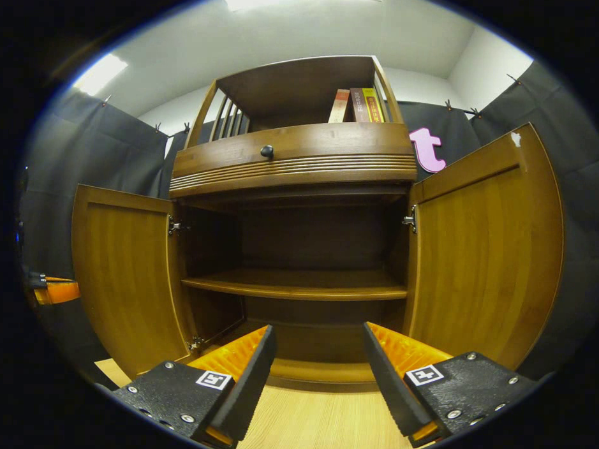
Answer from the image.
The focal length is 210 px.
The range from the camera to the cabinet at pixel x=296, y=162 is 41.3 centimetres.
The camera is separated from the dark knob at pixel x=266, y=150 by 41.0 centimetres.
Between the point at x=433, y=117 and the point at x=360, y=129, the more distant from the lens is the point at x=433, y=117.
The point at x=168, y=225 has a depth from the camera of 45.8 centimetres.
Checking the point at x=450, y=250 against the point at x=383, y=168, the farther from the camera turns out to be the point at x=383, y=168.
